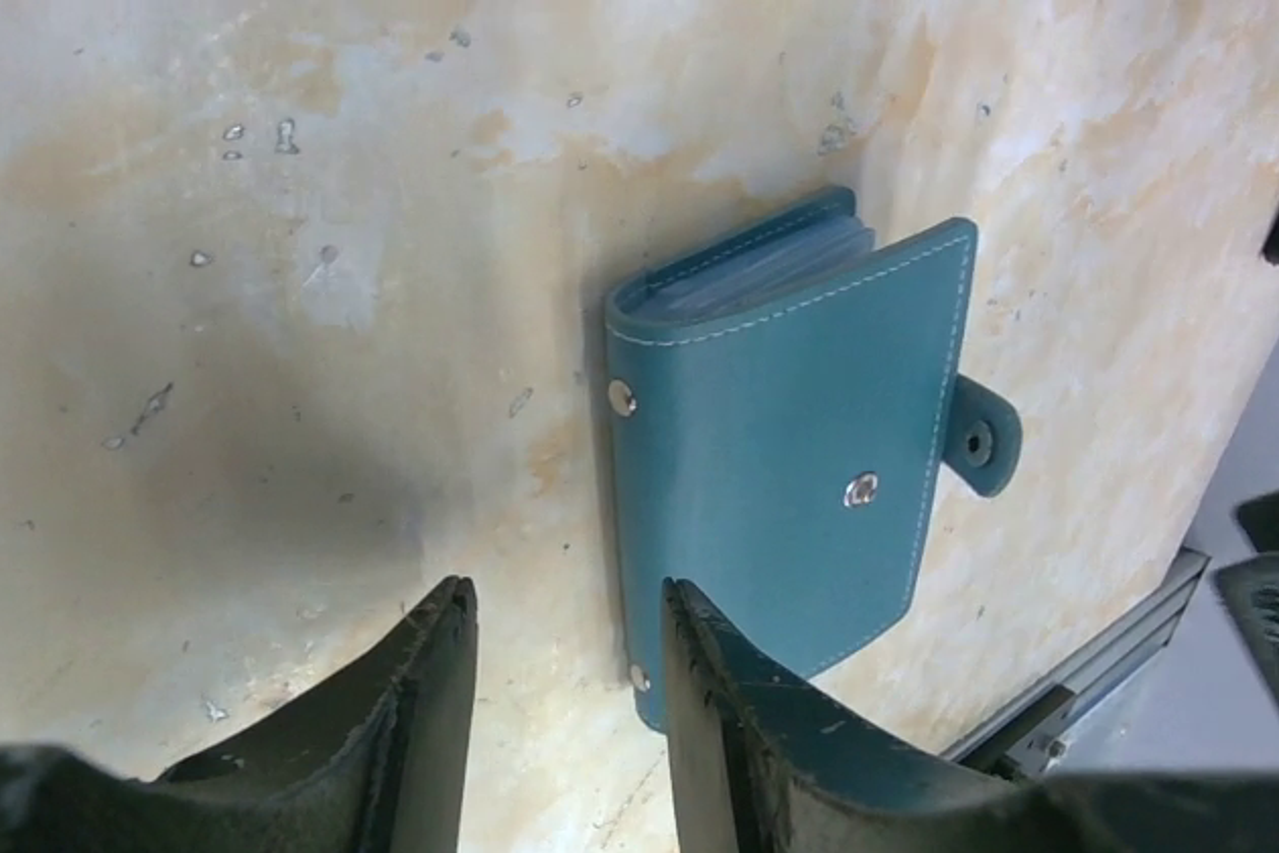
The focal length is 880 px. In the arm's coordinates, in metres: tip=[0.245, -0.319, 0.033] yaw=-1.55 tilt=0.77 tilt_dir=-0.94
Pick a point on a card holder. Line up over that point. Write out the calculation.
Card holder: pixel (794, 401)
Spot straight below the gripper: (494, 550)
Offset right in the image ≈ 0.048 m
Offset up in the image ≈ 0.027 m
Image right, in the arm's axes = (cos(yaw), sin(yaw)) = (cos(-1.55), sin(-1.55)) = (0.021, -1.000)
Image up, in the arm's axes = (-sin(yaw), cos(yaw)) = (1.000, 0.021)
Move = offset right × image right + offset up × image up = 0.048 × (0.021, -1.000) + 0.027 × (1.000, 0.021) = (0.028, -0.047) m
Target = tip + move = (0.245, -0.319) + (0.028, -0.047) = (0.273, -0.366) m
Distance to move = √(0.028² + (-0.047)²) = 0.055 m
Lined up before the move (within 0.02 m)? 0.055 ≥ 0.02, so no
